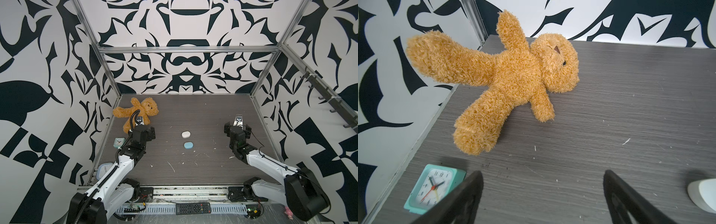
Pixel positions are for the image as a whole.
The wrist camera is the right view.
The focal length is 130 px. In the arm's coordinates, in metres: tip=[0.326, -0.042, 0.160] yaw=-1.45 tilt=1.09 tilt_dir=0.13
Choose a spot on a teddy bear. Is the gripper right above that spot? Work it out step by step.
Teddy bear: pixel (519, 77)
Going straight down, the gripper lands at: (542, 193)
Offset right in the picture: about -0.044 m
Offset up in the picture: about 0.184 m
Picture right, in the arm's axes = (cos(yaw), sin(yaw)) = (cos(-1.45), sin(-1.45)) = (0.121, -0.993)
Picture up, in the arm's axes = (-sin(yaw), cos(yaw)) = (0.993, 0.121)
Move = offset right * picture right + offset up * picture up = -0.044 * (0.121, -0.993) + 0.184 * (0.993, 0.121) = (0.177, 0.066) m
New position = tip + move = (0.326, -0.042) + (0.177, 0.066) = (0.503, 0.024) m
Length of the move = sqrt(0.177^2 + 0.066^2) = 0.189 m
Lined up (within 0.02 m)? 0.189 >= 0.02, so no
